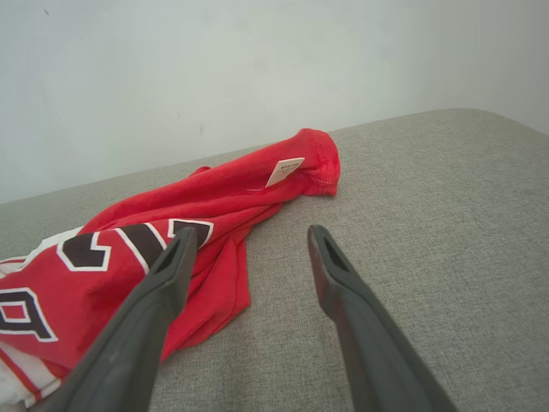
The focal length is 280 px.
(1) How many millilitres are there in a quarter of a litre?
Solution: 250 millilitres
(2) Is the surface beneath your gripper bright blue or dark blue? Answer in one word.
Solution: Grey
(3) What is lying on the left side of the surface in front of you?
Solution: A red jersey
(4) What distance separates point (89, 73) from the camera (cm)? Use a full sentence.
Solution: From the viewpoint of this photo, point (89, 73) is 48.1 centimetres away.
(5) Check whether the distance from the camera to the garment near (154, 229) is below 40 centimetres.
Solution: Yes
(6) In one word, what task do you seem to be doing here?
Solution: Folding
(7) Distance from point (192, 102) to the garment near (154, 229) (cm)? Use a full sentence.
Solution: Measured in 3D, the distance from the garment near (154, 229) to point (192, 102) is 41.9 centimetres.
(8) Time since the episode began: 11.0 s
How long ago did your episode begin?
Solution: My episode began 11.0 seconds ago.
